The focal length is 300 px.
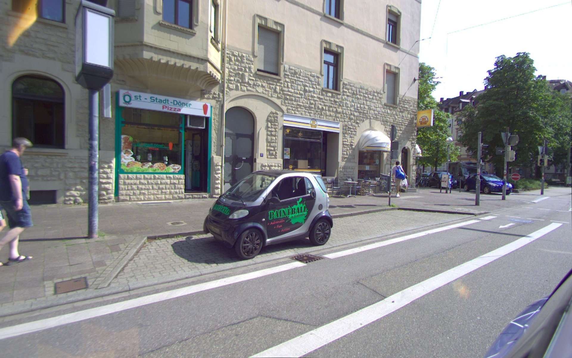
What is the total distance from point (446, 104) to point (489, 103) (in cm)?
5285

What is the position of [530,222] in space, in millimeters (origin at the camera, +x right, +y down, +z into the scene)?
(8069, 1476, 9630)

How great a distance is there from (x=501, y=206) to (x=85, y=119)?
17.1 metres

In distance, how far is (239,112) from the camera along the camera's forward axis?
40.1ft

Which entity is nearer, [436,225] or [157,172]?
[436,225]

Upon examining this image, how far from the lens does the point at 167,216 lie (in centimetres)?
769

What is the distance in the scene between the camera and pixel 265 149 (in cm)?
1273

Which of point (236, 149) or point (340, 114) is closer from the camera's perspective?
point (236, 149)

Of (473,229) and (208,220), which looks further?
(473,229)

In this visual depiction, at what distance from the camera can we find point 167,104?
10147mm

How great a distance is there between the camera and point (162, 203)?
9402 mm

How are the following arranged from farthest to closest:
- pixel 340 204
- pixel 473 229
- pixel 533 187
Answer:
pixel 533 187
pixel 340 204
pixel 473 229

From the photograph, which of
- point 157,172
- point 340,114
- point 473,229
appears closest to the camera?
point 473,229

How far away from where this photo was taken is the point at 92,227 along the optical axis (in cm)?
558

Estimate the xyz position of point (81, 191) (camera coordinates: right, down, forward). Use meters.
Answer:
(-6.07, 0.48, 8.95)

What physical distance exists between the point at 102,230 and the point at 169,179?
14.5 feet

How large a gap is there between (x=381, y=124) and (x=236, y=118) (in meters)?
9.19

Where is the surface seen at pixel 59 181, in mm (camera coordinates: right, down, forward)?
(-6541, 179, 8682)

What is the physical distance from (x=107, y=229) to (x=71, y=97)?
16.4 ft

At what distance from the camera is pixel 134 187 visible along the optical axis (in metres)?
9.75

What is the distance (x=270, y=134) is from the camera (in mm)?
12891

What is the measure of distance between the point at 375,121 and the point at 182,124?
11012mm

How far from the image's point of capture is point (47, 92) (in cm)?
1046
